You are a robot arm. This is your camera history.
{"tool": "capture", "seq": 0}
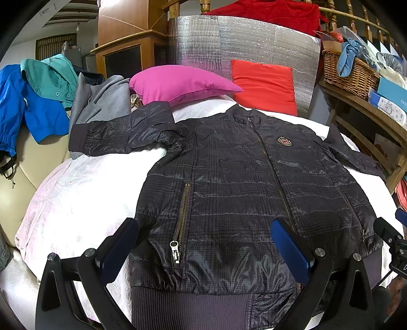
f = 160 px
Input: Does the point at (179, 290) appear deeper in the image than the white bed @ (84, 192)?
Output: No.
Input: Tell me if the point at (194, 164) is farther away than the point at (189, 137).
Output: No.
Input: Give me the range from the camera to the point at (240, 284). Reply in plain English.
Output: 144mm, roughly.
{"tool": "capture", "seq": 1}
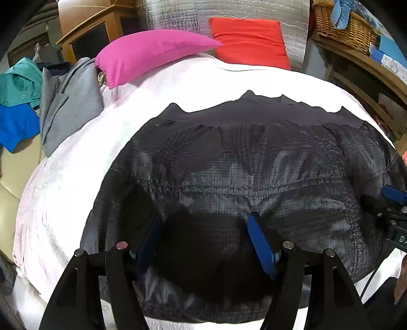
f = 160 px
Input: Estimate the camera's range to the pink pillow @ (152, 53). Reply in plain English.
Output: Roughly 321mm.
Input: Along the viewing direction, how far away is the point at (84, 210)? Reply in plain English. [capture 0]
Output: 255mm from the camera.
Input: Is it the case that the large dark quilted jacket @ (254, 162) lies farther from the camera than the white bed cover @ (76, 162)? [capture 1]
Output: No.
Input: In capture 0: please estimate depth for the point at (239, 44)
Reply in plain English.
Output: The depth is 712mm.
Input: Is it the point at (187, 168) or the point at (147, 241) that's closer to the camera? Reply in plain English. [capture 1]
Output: The point at (147, 241) is closer to the camera.
